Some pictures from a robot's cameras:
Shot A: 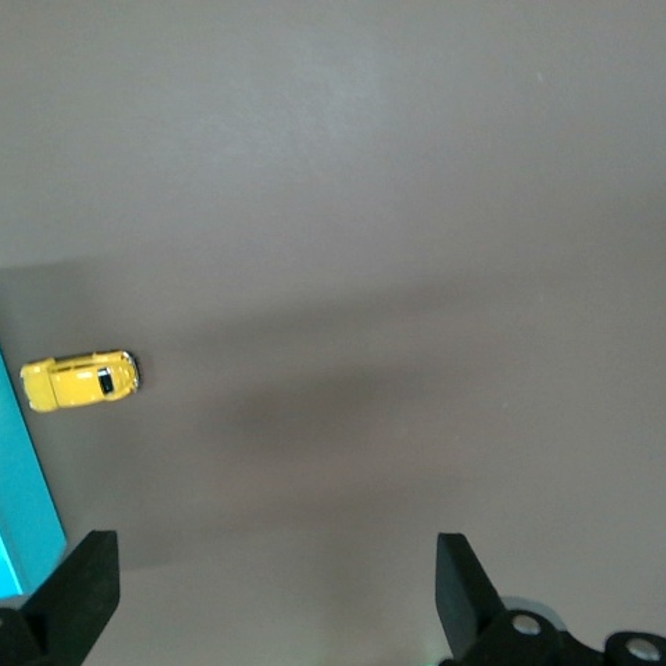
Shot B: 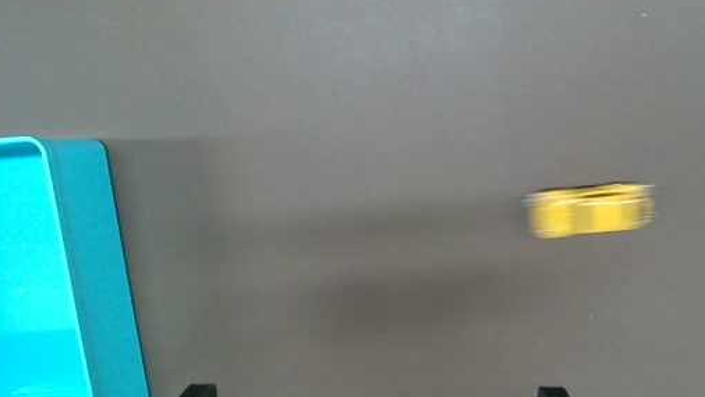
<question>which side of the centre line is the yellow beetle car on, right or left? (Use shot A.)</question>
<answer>left</answer>
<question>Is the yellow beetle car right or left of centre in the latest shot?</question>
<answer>right</answer>
